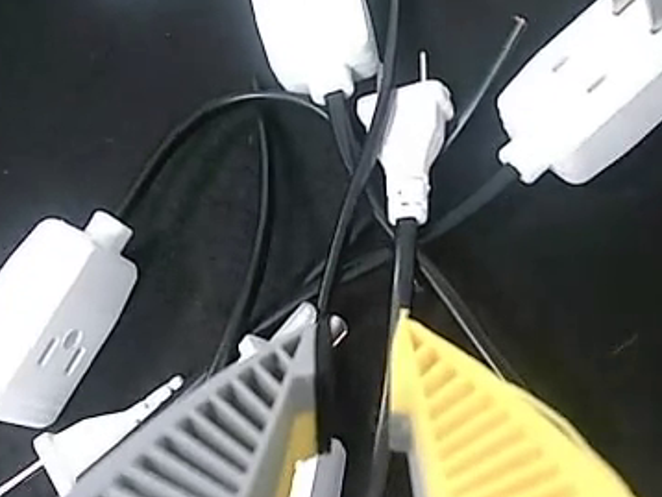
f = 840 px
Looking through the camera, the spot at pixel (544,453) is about 10.0 cm away.
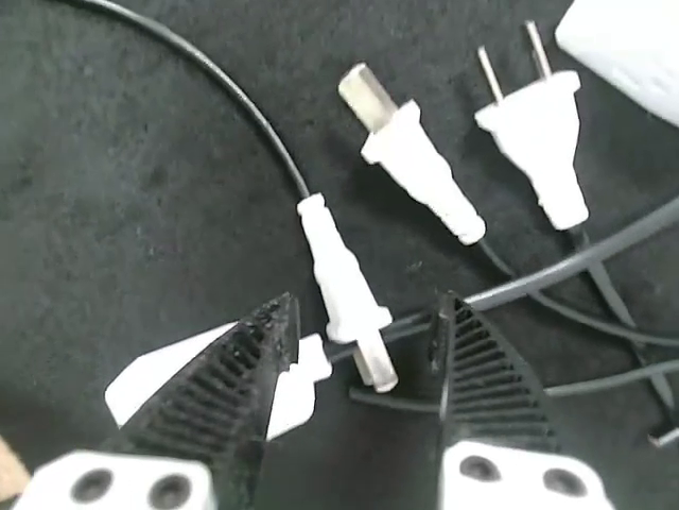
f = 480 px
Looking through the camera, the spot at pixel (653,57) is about 10.8 cm away.
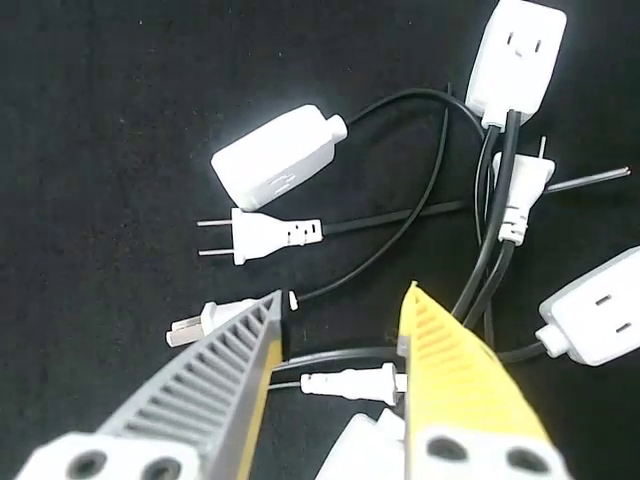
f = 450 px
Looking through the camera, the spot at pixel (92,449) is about 7.2 cm away.
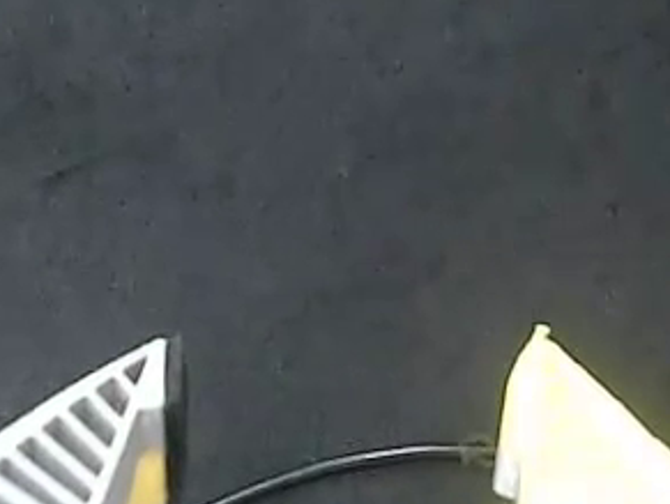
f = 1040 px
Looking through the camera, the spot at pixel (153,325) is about 24.2 cm away.
